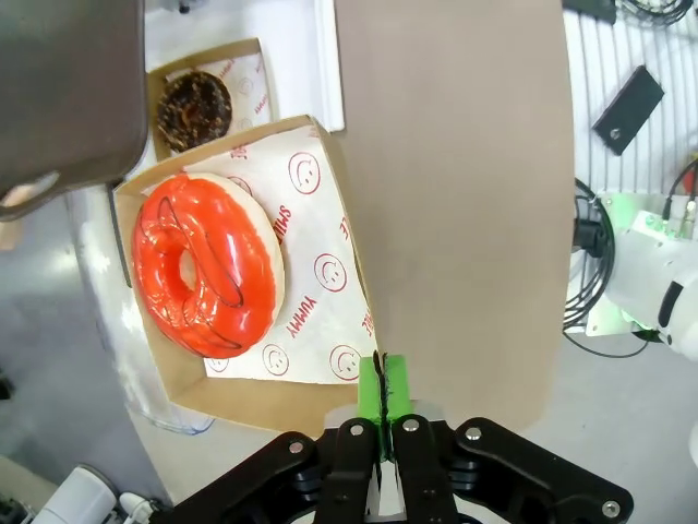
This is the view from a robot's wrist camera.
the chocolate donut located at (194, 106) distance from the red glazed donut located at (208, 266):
29.7 centimetres
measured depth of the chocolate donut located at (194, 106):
37.3 centimetres
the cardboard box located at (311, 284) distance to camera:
17.2 centimetres
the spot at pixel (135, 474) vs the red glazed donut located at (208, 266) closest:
the red glazed donut located at (208, 266)
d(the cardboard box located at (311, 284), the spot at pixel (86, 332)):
201.4 centimetres
